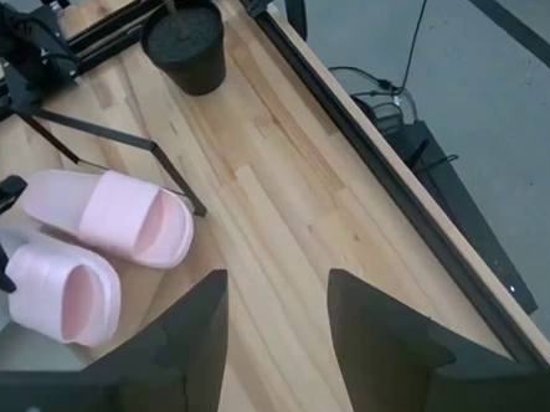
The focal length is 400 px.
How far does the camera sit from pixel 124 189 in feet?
1.540

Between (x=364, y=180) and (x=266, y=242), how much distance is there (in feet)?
0.499

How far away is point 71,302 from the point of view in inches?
16.40

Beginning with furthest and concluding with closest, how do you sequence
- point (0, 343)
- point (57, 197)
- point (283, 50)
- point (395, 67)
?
point (395, 67) > point (283, 50) > point (57, 197) > point (0, 343)

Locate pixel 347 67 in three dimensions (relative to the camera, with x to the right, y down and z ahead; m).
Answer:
(0.285, -0.553, 1.639)

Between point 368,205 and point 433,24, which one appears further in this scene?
point 433,24

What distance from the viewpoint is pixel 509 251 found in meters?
1.307

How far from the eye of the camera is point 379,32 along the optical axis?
5.610ft

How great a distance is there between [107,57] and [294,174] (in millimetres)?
417

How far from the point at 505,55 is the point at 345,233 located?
144.7 centimetres

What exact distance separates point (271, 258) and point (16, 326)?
1.020 feet

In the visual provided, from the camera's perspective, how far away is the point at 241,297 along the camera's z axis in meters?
0.503

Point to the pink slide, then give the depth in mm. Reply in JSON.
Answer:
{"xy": [63, 292], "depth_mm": 401}

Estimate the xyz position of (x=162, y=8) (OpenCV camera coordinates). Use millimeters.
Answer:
(-168, -293, 588)

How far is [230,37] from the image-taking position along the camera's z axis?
2.207ft

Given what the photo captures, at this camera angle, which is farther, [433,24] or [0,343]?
[433,24]

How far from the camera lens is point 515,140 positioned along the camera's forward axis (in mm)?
1444

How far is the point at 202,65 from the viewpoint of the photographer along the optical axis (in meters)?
0.566
